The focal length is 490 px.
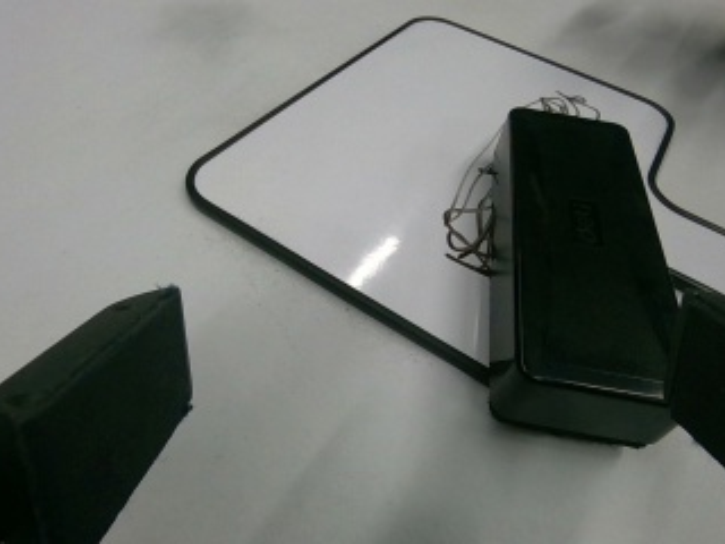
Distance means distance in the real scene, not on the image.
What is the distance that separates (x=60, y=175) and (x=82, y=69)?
0.079 metres

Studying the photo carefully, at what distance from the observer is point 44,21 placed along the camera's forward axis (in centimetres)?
27.3

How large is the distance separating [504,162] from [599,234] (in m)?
0.049

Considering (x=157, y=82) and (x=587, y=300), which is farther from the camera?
(x=157, y=82)

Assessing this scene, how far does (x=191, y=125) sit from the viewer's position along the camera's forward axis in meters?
0.226

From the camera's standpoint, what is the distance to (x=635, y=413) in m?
0.125

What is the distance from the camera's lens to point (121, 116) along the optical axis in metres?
0.226

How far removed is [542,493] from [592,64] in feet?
0.858

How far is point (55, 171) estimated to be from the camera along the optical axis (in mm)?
202

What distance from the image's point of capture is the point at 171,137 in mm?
220

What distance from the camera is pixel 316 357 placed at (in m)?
0.158

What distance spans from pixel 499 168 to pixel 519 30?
0.170m

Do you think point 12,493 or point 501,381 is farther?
point 501,381

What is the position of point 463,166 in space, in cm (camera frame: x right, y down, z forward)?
(4.5, -4.7, 21.7)

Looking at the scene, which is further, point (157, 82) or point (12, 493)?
point (157, 82)

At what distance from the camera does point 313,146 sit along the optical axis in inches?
8.63

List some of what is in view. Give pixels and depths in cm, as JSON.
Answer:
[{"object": "eraser", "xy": [581, 273], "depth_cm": 14.3}]

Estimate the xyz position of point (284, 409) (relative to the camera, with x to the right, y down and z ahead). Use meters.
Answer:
(-0.023, 0.041, 0.147)
